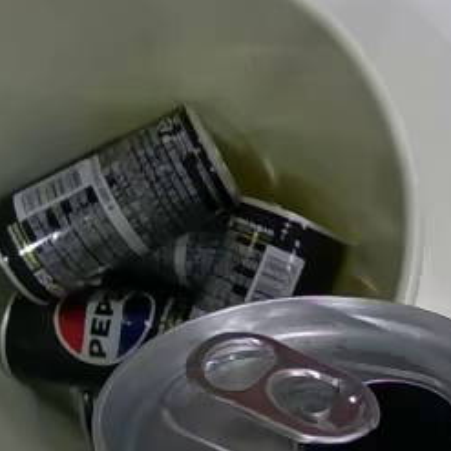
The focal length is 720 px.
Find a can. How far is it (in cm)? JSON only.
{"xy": [66, 229], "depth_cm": 30.6}
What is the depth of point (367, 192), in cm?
26.7
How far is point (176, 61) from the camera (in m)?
0.301
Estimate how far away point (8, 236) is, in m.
0.305
